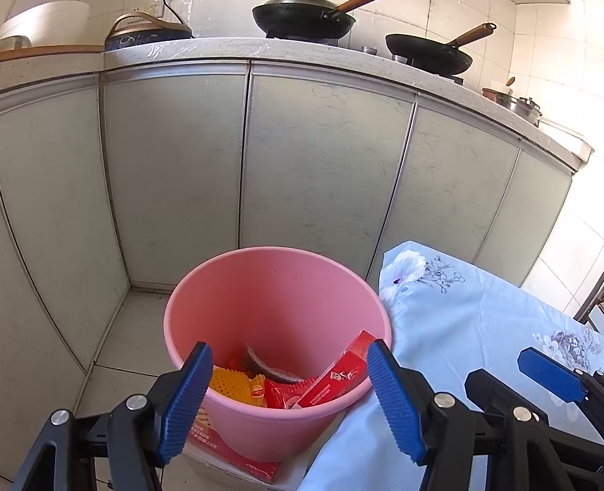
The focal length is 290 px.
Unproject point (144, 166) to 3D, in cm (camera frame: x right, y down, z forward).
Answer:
(-39.5, -21.1, 63.2)

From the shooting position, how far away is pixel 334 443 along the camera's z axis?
173 mm

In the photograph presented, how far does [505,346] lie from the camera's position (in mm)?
279

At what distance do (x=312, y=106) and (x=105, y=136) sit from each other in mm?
521

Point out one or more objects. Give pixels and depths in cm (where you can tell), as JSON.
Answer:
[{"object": "pink bucket", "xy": [248, 292], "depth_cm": 36.8}, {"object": "red-and-white carton", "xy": [238, 456], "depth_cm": 32.0}, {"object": "pot", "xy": [521, 106]}, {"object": "dark scrap", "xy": [264, 366], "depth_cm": 38.0}]

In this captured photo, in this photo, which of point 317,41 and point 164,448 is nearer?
point 164,448

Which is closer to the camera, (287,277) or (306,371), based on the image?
(287,277)

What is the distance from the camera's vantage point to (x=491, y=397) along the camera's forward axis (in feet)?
0.339

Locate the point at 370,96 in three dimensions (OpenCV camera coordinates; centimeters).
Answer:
(16.0, -34.9, 59.1)

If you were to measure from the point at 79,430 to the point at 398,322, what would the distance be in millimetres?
289

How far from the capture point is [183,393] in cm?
7.6

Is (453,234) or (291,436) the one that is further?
(453,234)

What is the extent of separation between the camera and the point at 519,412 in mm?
59

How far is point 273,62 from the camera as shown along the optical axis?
53.5cm

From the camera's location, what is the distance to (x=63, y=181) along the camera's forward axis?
0.440 m

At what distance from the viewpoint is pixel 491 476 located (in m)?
0.052

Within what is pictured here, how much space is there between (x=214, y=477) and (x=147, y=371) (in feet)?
1.191

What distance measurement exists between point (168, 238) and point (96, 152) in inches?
12.73
